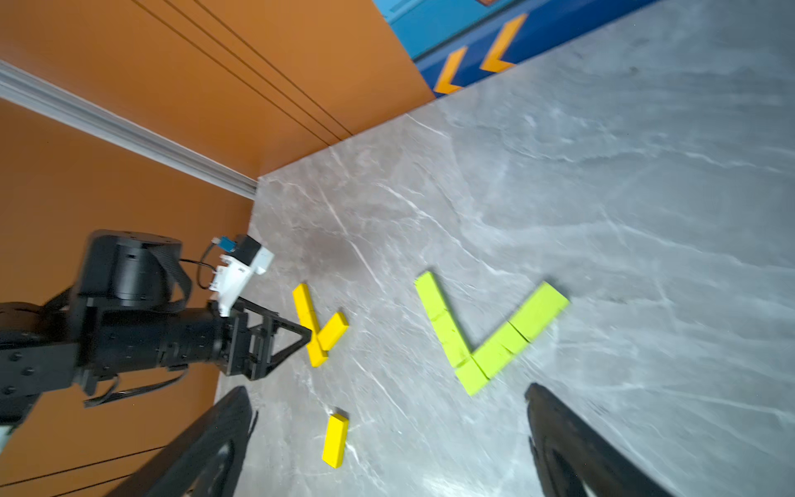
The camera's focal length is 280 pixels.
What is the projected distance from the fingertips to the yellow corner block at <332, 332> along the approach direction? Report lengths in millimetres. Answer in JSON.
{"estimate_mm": 312}
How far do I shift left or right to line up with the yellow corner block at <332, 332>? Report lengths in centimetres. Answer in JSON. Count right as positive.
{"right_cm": -10.3}
